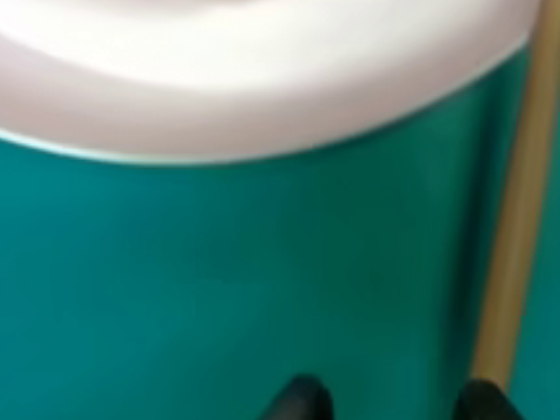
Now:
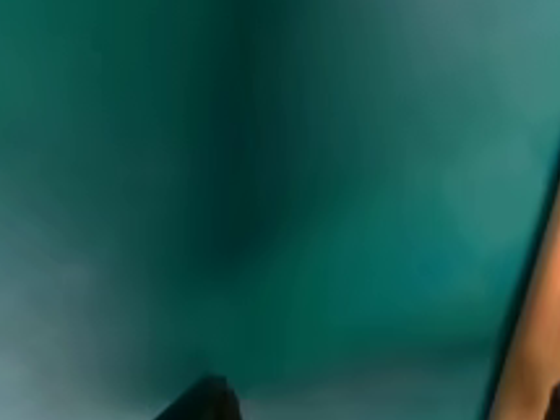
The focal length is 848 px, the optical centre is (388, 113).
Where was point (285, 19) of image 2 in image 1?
[379, 305]
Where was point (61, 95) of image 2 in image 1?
[236, 342]
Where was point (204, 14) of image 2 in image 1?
[329, 298]
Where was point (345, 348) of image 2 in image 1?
out of view
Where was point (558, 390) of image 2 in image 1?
on the gripper
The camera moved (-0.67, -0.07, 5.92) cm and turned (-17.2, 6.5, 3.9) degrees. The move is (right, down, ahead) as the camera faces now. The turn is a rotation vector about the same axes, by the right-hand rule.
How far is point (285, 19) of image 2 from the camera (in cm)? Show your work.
Same point in image 1: (379, 305)
Lens distortion: small
With the camera's turn undone = (379, 305) rotated by (17.2, -6.5, -3.9) degrees = (287, 51)
Parallax in y = 51 − 19 = 32 px
Pixels from centre = 51 − 113 = -62 px
Depth = (focal length × move down − pixels from centre × move ahead) / parallax = (848 × (-0.07) − (-62) × 5.92) / 32 = (-59.36 − (-367.04)) / 32 = 307.68 / 32 = 9.6 cm
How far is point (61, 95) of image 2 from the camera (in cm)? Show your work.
Same point in image 1: (236, 342)
Lens distortion: small
With the camera's turn undone = (236, 342) rotated by (17.2, -6.5, -3.9) degrees = (148, 97)
Parallax in x = 148 − 61 = 87 px
Pixels from centre = 148 − 388 = -240 px
Depth = (focal length × move right − pixels from centre × move ahead) / parallax = (848 × (-0.67) − (-240) × 5.92) / 87 = (-568.16 − (-1420.8)) / 87 = 852.64 / 87 = 9.8 cm
